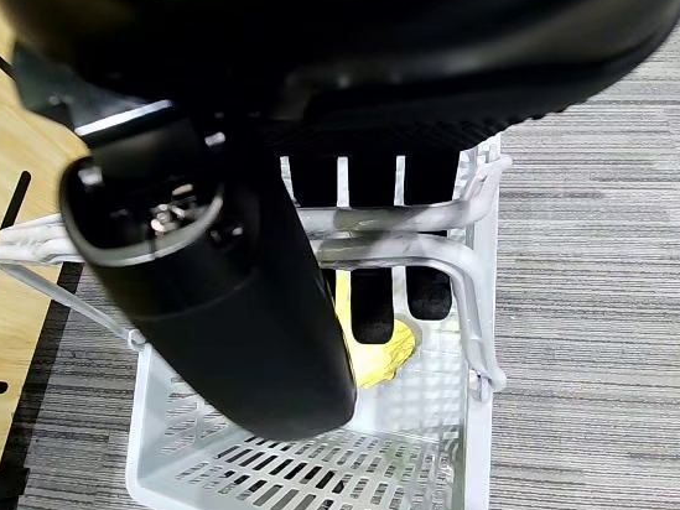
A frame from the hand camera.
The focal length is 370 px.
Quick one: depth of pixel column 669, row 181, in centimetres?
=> I'd estimate 66.4 centimetres.
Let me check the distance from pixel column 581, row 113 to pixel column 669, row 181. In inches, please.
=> About 8.0 inches.
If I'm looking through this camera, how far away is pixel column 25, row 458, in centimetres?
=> About 59.0 centimetres from the camera.
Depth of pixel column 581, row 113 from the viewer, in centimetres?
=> Depth: 74.8 centimetres.
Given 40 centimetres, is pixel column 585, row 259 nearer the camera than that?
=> No
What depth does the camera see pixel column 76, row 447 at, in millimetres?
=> Somewhere near 597 millimetres.
